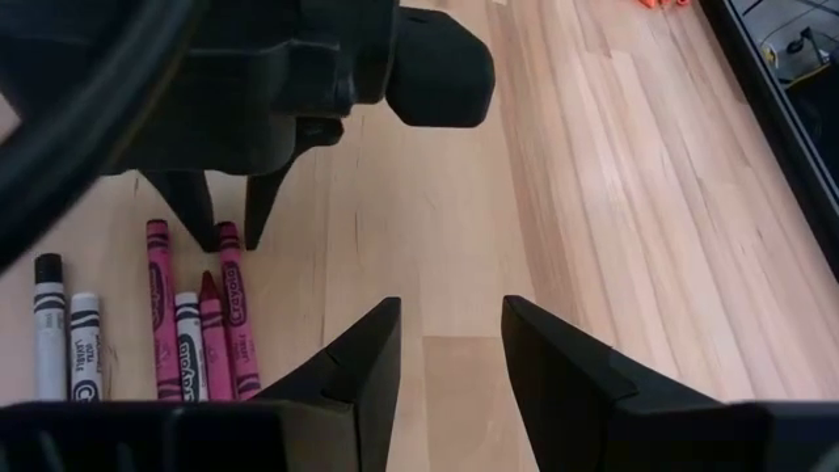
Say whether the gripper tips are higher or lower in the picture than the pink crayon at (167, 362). higher
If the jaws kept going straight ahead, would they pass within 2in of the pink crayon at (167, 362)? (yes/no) no
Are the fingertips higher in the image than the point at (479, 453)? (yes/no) yes
